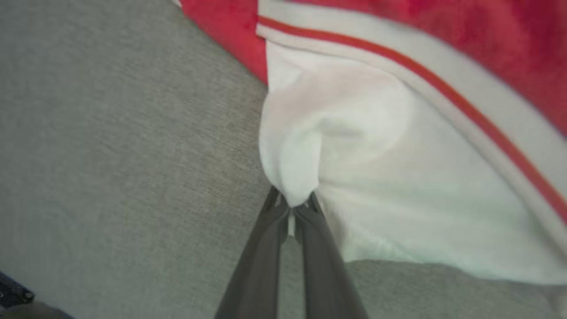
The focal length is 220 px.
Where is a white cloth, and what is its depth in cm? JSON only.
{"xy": [361, 145], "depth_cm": 9.7}
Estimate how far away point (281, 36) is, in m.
0.095
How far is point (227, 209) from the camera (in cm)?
10.9
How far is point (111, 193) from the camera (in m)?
0.113
